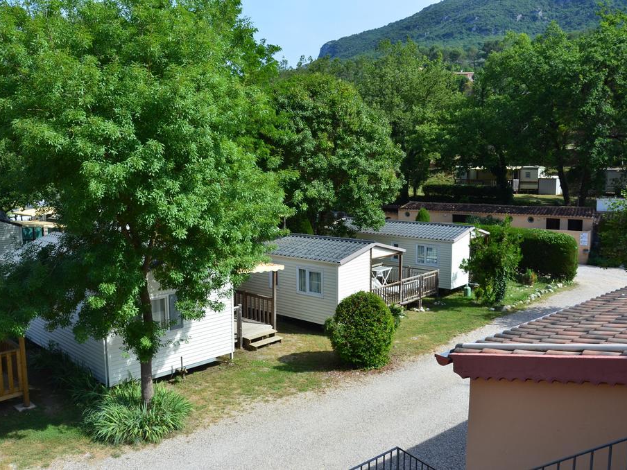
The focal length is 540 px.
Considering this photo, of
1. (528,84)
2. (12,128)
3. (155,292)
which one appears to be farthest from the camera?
(528,84)

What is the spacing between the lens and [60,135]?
831 centimetres

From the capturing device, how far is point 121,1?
11.1 metres

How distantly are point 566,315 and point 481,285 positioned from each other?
44.8ft

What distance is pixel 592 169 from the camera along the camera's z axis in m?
36.9

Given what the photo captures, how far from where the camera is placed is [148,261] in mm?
10735

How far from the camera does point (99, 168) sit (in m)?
8.23

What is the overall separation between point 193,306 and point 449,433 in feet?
19.6

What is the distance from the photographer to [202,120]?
929cm

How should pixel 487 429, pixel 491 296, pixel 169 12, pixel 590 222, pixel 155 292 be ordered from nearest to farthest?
pixel 487 429, pixel 169 12, pixel 155 292, pixel 491 296, pixel 590 222

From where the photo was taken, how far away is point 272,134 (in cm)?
2420

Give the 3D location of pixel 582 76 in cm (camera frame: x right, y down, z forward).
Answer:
(1809, -1065, 3615)

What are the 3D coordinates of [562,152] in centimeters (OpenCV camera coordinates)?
(1814, -603, 3915)

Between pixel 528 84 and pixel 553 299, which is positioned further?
pixel 528 84

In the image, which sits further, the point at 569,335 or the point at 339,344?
the point at 339,344

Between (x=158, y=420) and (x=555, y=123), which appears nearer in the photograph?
(x=158, y=420)

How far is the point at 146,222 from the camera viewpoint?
30.3ft

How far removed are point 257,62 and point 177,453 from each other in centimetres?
2354

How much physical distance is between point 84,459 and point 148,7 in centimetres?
882

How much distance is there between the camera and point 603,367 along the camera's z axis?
4.94m

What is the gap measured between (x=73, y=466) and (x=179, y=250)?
169 inches

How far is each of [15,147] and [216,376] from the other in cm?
741

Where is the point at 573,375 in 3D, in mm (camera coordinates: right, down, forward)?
(2498, 1351, 5178)
